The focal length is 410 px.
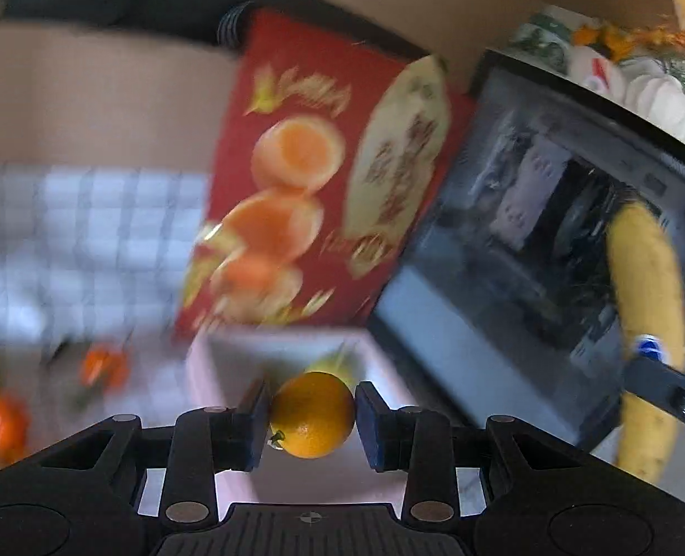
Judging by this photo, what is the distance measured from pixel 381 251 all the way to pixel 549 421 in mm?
266

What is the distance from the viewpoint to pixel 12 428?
0.738 feet

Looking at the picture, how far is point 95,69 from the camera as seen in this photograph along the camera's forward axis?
0.943ft

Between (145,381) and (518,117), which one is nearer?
(145,381)

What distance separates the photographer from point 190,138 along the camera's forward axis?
38.5 cm

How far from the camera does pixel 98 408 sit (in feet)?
1.038

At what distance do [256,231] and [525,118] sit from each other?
1.039 feet

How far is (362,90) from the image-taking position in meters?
0.354

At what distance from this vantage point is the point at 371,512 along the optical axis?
61 millimetres

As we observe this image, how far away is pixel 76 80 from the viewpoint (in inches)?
11.15

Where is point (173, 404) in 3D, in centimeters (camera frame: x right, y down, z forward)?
(-16.1, 12.2, 36.3)

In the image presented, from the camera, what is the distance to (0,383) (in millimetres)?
267

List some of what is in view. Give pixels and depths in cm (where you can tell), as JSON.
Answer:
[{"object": "pink bin", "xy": [219, 364]}, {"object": "orange", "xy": [312, 414], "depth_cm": 12.5}]

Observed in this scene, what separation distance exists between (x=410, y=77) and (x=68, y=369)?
1.457 feet

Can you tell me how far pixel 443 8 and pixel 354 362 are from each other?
1.511 feet

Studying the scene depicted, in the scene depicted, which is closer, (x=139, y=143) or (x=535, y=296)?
(x=139, y=143)

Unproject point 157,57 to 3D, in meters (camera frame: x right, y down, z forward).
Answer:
(-0.165, -0.205, 0.315)

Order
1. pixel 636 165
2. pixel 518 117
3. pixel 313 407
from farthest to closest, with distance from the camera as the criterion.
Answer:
pixel 518 117, pixel 636 165, pixel 313 407
